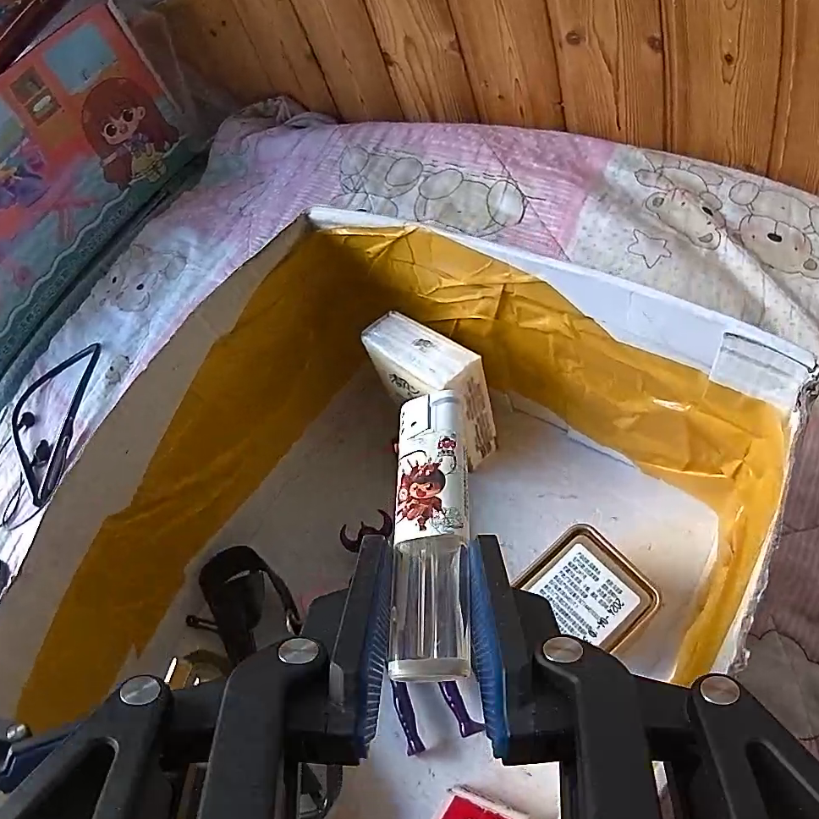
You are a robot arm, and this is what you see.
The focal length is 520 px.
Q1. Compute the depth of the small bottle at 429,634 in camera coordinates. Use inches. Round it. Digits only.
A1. 4

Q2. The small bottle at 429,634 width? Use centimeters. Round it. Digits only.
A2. 2

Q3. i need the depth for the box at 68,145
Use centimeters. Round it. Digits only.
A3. 47

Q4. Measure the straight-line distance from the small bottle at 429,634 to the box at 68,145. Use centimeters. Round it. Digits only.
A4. 69

